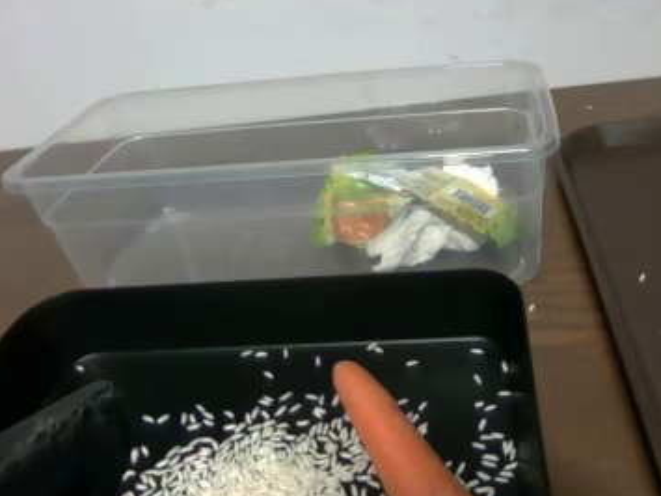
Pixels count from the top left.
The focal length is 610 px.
Distance from the claw tips to the black tray @ [155, 338] is estimated at 29.7 cm.
